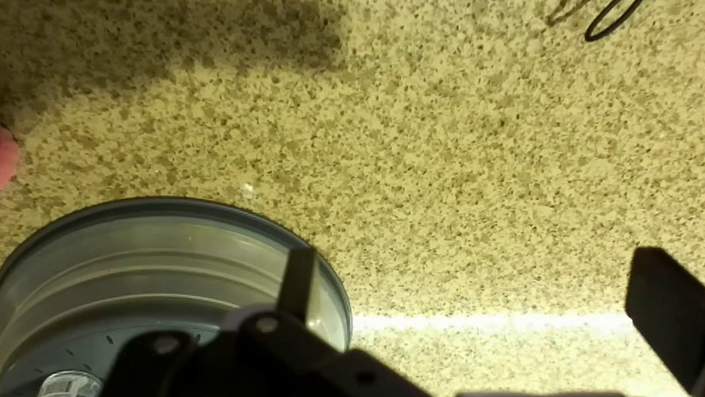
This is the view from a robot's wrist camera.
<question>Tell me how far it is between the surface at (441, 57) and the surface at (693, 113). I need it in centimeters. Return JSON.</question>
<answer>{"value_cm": 18.8}</answer>
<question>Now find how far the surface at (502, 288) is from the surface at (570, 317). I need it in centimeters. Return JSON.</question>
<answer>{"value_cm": 7.9}</answer>
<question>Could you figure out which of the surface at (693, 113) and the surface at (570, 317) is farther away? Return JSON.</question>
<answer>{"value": "surface at (570, 317)"}</answer>
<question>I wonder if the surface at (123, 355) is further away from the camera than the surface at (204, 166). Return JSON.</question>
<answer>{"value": false}</answer>
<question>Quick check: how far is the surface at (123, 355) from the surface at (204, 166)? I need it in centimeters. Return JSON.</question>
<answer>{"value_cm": 27.2}</answer>
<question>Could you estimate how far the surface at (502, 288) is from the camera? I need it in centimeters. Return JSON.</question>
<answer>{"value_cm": 45.9}</answer>
